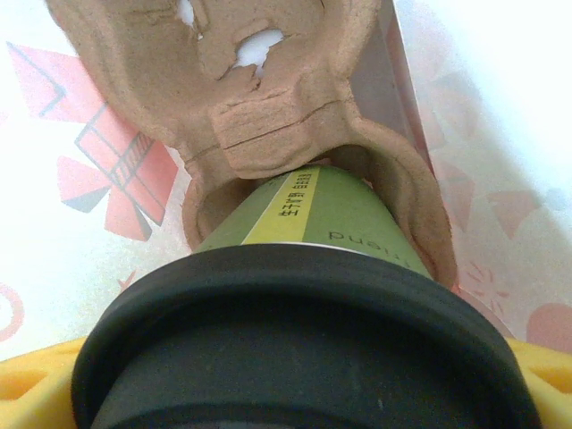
Input: If y counts upward from the bottom of the image, does min(y of the takeout coffee at pixel (313,210), y of the brown pulp carrier at pixel (268,125)) equal the y of the takeout coffee at pixel (313,210)?
Output: yes
Input: Moving straight at a fixed speed, which of the takeout coffee at pixel (313,210) or the black lid at pixel (295,340) would take the camera fewer seconds to touch?
Output: the black lid
Input: Suppose a leash fixed at the camera lets a toy go as far as the black lid at pixel (295,340) at most. Could the toy get to the brown pulp carrier at pixel (268,125)?
Output: no
